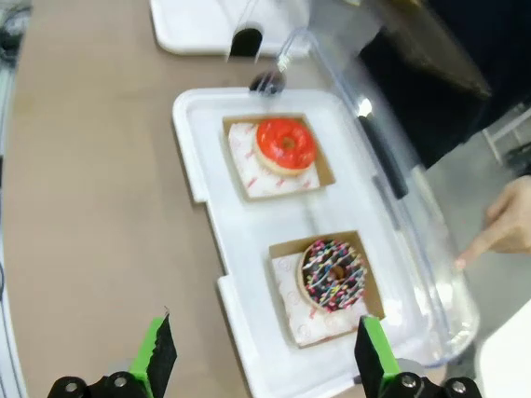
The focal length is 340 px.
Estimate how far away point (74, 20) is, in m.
0.479
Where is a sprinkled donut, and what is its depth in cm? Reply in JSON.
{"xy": [333, 270], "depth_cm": 41.6}
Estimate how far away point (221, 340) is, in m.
0.384
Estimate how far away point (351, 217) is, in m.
0.498
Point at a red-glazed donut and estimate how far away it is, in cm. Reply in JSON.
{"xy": [285, 144], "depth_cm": 47.4}
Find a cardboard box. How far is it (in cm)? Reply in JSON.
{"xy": [262, 176], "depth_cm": 46.4}
